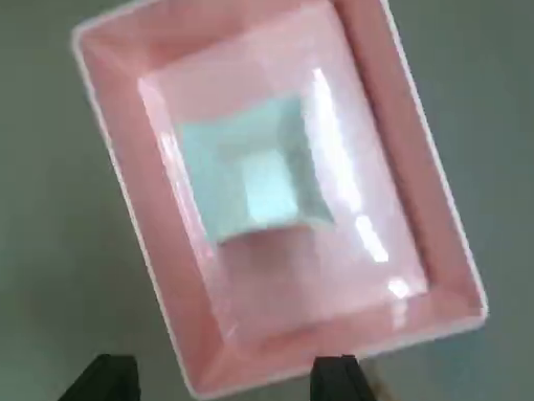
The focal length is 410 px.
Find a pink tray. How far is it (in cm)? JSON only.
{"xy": [256, 305], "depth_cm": 41.8}
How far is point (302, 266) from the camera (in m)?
0.410
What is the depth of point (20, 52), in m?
0.440
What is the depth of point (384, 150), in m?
0.390
